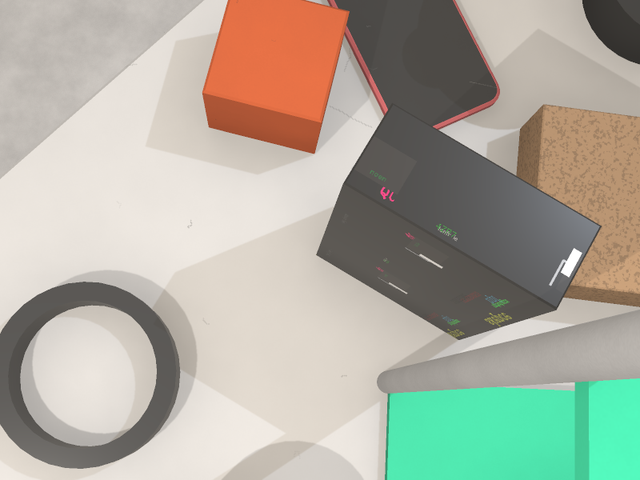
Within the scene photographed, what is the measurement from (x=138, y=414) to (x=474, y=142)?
9.67 inches

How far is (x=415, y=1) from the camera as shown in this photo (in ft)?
1.76

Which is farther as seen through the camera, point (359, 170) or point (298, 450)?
point (298, 450)

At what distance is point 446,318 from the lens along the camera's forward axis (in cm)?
47.2

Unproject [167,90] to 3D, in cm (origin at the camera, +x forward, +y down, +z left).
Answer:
(52.6, -8.6, 8.8)

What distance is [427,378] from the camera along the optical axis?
353mm

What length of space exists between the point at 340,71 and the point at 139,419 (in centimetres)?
22.8

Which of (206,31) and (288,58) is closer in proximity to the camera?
(288,58)

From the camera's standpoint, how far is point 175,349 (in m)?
0.49

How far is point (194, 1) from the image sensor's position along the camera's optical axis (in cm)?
141.1

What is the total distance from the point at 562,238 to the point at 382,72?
21.3 cm

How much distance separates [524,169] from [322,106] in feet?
0.42

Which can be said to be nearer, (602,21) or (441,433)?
(441,433)

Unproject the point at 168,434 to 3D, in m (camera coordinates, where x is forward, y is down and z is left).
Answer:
(0.493, 0.105, 0.082)

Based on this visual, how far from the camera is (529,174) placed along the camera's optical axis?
19.75 inches

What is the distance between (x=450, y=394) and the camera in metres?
0.50

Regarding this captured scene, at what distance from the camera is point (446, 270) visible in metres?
0.38
